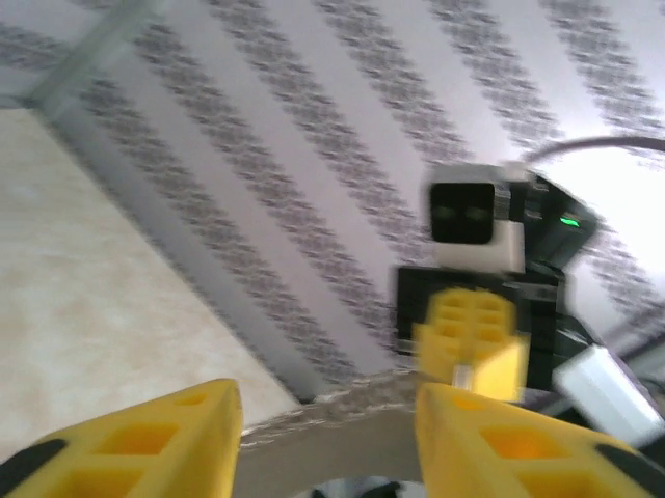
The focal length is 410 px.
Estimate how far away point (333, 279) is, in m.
0.762
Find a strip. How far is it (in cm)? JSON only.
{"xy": [128, 129], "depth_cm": 69.7}
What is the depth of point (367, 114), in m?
0.671
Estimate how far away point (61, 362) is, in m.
0.413
